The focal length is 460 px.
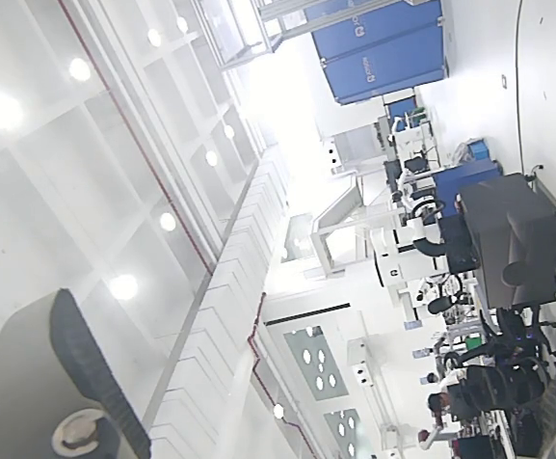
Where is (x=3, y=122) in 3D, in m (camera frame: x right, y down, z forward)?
(-2.418, -0.925, 4.516)

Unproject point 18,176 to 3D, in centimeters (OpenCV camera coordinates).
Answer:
(-231.1, -45.5, 450.9)

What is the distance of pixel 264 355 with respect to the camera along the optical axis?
6.63 meters

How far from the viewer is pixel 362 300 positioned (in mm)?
6589

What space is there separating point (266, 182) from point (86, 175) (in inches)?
113.71

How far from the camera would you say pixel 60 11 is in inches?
221.84

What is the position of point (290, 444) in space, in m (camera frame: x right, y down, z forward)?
(0.158, 3.224, 6.631)

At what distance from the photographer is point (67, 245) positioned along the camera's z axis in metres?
4.87

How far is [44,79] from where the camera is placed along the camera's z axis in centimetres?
522.8

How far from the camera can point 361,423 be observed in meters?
7.12

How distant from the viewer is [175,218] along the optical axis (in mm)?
6500

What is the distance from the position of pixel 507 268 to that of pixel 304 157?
5.48 m

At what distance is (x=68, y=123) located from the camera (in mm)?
5329

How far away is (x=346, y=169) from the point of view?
796.8 centimetres
